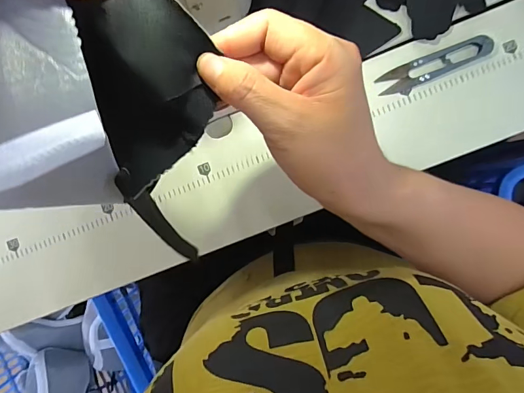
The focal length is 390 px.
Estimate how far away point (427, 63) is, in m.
0.341
